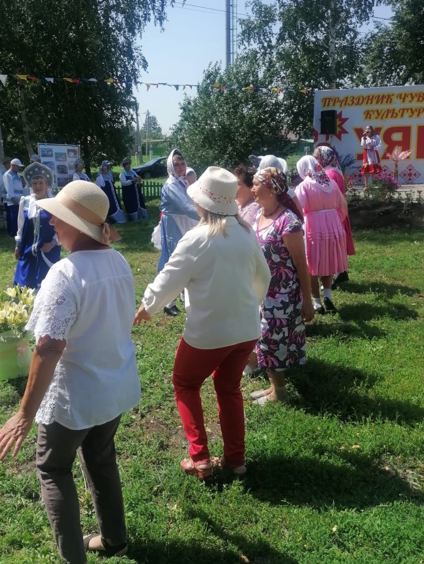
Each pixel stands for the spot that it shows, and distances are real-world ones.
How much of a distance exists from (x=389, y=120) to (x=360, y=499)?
15.5 meters

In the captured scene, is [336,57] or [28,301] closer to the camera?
[28,301]

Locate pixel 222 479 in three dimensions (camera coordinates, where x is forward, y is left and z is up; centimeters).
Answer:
(337, -6, -121)

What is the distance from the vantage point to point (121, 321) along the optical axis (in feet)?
7.86

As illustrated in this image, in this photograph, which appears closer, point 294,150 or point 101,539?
point 101,539

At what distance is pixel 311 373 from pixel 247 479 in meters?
1.53

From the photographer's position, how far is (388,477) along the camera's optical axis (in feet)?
11.0

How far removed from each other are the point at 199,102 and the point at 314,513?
19.4m

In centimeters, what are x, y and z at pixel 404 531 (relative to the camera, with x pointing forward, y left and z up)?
(287, -99, -129)

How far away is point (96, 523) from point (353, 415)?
2.00 metres

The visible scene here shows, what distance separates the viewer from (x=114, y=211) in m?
14.1

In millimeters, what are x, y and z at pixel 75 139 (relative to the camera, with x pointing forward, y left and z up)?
(17850, 4681, 4893)

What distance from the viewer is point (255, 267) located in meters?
3.16

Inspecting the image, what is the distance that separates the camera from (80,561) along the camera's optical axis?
252cm

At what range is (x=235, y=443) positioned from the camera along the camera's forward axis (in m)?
3.32

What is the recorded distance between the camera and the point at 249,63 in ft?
72.3

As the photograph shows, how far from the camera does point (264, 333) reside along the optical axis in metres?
4.05

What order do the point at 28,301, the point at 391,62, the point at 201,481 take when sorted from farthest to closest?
the point at 391,62 > the point at 28,301 > the point at 201,481

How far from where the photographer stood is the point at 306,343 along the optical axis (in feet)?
16.6

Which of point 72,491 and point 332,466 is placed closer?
point 72,491

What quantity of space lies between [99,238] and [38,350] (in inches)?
21.0

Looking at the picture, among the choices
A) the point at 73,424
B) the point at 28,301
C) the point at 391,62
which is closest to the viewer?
the point at 73,424

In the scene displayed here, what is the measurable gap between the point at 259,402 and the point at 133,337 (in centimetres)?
195
